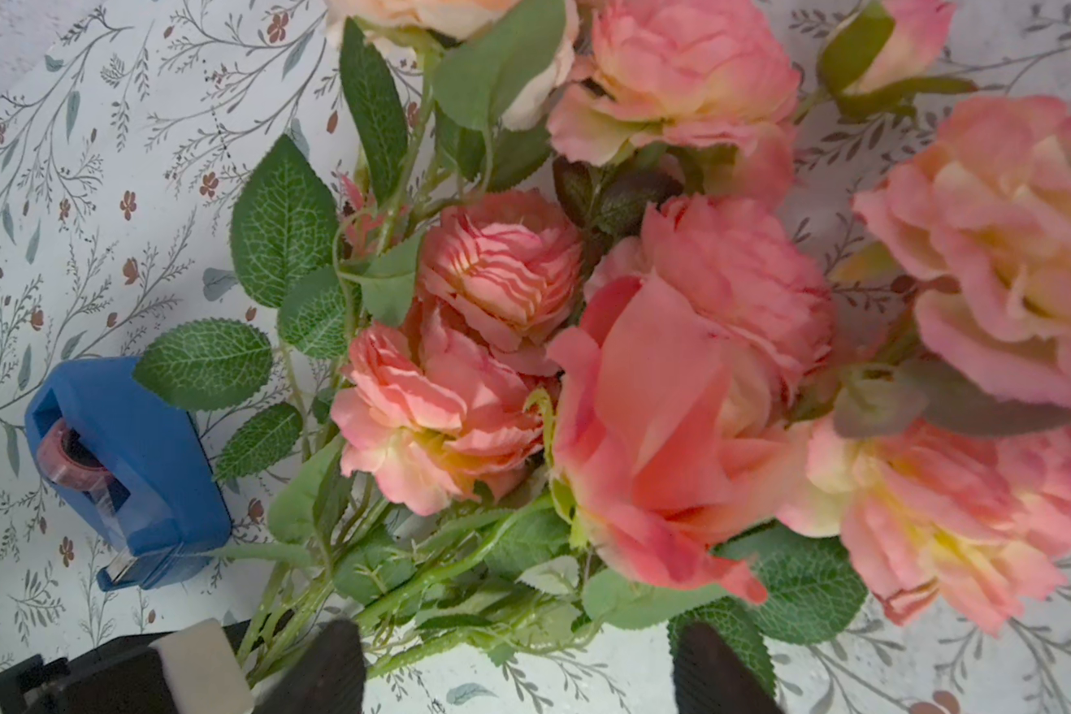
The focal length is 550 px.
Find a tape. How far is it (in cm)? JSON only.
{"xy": [134, 468], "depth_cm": 27.2}
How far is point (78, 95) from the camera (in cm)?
37.2
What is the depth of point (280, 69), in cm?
29.5
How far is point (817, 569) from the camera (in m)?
0.145
